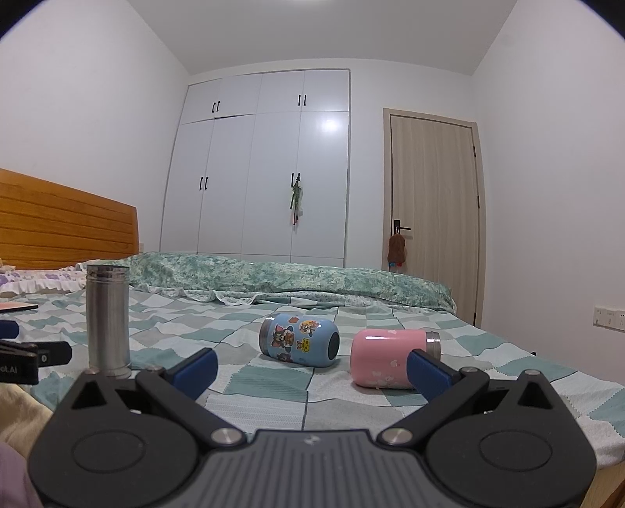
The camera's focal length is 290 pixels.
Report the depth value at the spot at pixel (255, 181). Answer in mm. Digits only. 2381
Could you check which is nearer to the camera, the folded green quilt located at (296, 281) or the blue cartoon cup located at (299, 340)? blue cartoon cup
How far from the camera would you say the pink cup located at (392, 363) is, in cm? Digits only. 34.3
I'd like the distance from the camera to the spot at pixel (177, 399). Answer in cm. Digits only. 6.9
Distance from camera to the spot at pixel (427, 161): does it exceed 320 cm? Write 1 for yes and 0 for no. 0
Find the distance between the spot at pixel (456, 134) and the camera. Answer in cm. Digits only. 219.2
